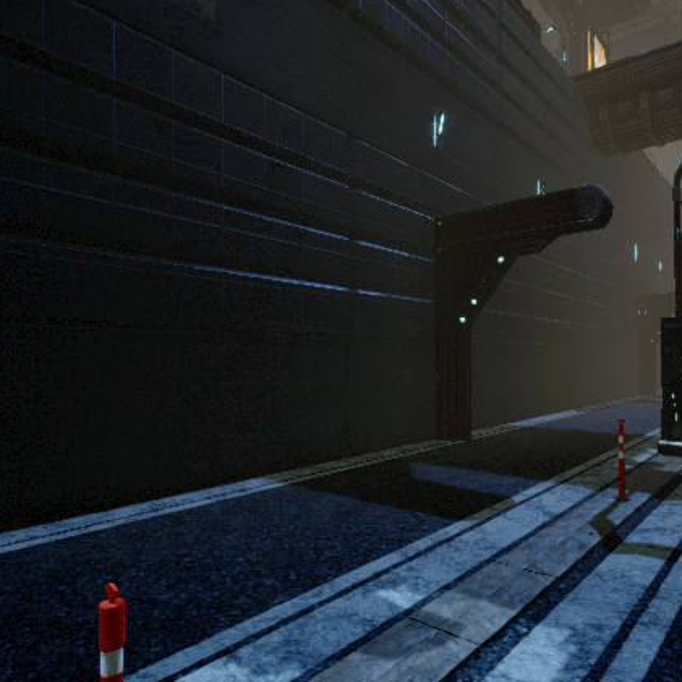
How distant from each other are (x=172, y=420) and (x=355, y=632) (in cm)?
457

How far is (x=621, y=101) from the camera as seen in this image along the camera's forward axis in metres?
18.7

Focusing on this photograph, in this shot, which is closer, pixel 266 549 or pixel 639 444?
pixel 266 549

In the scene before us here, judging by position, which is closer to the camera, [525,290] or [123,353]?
[123,353]

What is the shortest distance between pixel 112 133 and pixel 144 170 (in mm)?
528

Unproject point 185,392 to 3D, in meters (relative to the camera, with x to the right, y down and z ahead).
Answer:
(-2.12, 0.73, 7.31)

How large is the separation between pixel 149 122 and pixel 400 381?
653 cm

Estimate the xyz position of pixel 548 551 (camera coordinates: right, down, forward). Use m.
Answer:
(1.87, 1.90, 4.49)

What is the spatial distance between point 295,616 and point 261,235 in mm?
5804

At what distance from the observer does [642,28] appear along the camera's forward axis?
37505 mm

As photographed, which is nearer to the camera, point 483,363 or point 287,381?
point 287,381

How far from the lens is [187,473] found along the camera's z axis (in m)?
7.28

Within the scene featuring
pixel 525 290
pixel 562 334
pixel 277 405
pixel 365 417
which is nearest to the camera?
pixel 277 405

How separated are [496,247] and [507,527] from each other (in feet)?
22.2

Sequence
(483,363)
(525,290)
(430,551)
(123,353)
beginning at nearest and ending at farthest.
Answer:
1. (430,551)
2. (123,353)
3. (483,363)
4. (525,290)

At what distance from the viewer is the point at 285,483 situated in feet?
24.5

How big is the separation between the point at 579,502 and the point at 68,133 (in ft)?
24.3

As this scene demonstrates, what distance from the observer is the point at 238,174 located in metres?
7.83

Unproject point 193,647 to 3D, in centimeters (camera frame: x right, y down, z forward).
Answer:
(-90, 188, 320)

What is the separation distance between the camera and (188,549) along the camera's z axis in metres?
4.89

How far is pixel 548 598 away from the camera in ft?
12.1

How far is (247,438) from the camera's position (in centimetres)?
801

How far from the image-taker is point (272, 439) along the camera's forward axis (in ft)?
27.4
